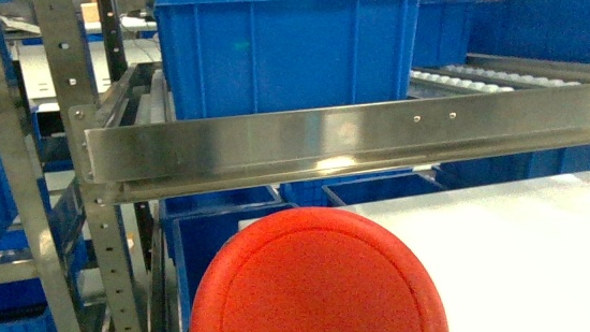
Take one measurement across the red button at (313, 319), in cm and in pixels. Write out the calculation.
True span ≈ 3.9 cm
Edges: (191, 319), (446, 319)
Span in the image = 446 - 191 = 255 px
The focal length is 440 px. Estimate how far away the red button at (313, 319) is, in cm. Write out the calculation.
Depth = focal length * true span / span in the image = 440 * 3.9 / 255 = 6.7 cm
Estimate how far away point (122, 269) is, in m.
0.765
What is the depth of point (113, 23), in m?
1.077
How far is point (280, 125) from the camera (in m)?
0.546
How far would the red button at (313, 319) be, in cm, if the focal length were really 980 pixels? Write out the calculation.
Depth = focal length * true span / span in the image = 980 * 3.9 / 255 = 15.0 cm
